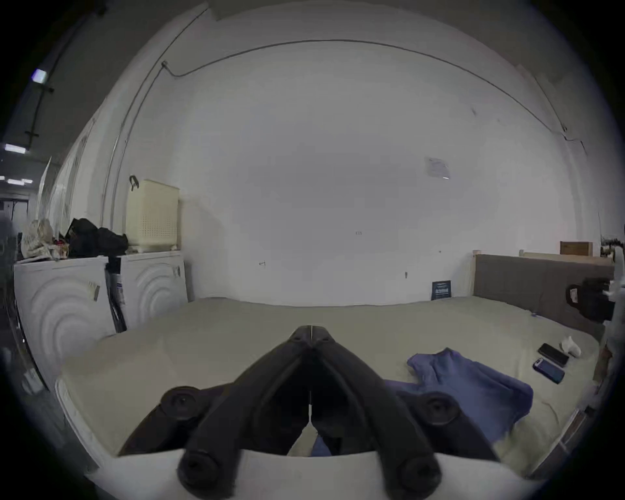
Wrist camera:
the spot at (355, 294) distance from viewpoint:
1.169 m.
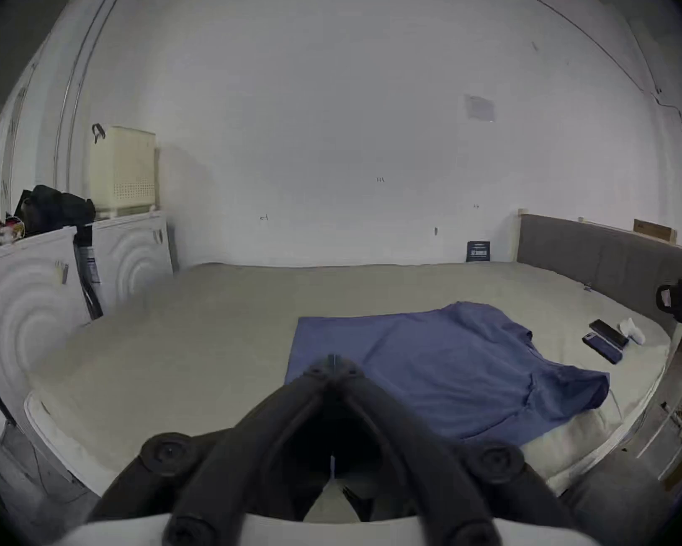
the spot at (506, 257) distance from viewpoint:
1.348 m.
